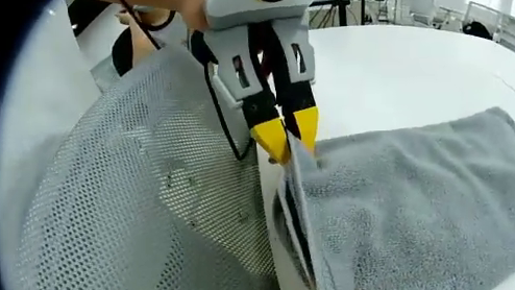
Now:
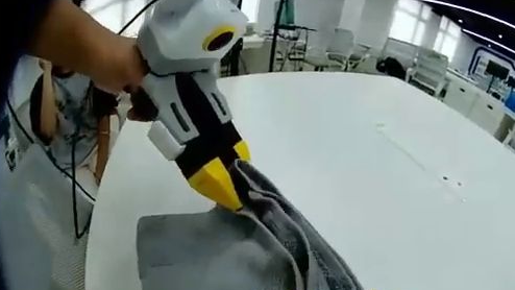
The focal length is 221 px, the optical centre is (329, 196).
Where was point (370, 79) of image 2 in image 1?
[475, 40]
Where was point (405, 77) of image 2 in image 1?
[492, 42]
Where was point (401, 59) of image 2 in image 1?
[486, 24]
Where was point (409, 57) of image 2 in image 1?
[492, 23]
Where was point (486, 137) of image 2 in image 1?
out of view
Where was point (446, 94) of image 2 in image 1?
out of view
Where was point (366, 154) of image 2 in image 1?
[506, 98]
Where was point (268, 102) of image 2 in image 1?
[409, 47]
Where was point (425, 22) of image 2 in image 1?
out of view
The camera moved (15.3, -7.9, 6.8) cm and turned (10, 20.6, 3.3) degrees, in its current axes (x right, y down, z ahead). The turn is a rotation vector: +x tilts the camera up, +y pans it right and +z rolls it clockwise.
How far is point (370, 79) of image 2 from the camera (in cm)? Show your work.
Same point in image 1: (475, 40)
Lens distortion: too large to triangulate
Depth: about 86.1 cm
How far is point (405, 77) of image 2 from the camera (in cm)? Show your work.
Same point in image 1: (492, 42)
Lens distortion: too large to triangulate
Depth: about 220.9 cm
